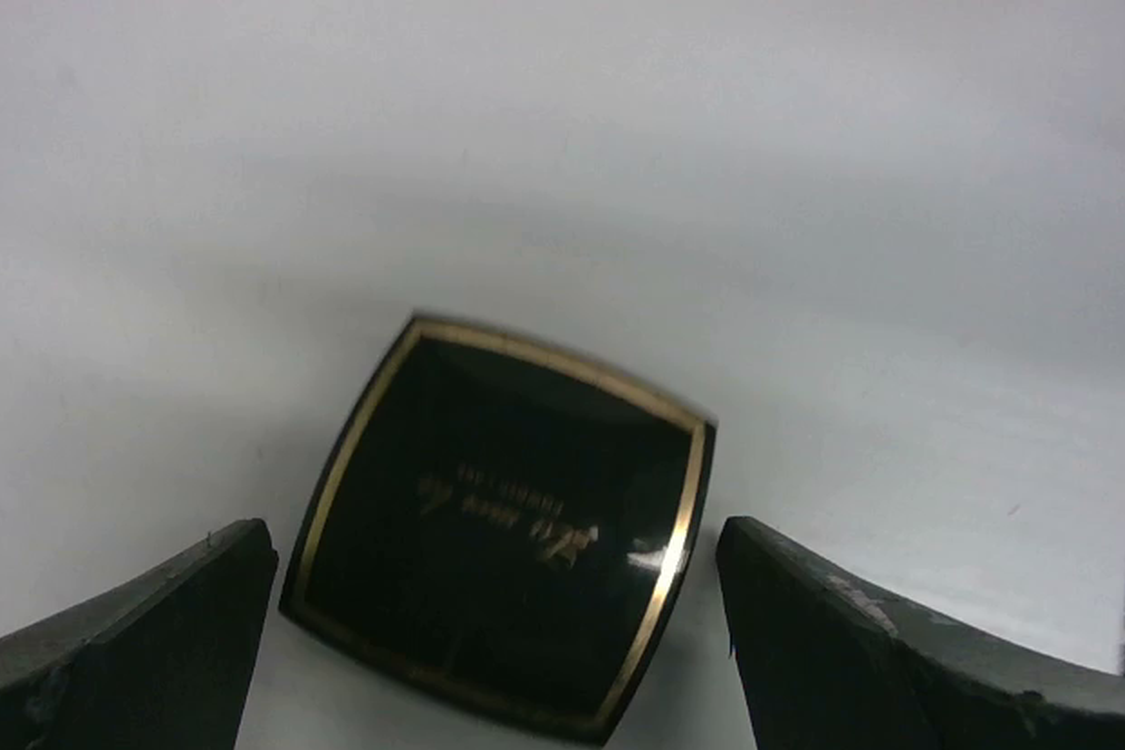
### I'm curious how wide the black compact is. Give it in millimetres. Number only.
66

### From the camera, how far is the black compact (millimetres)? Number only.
138

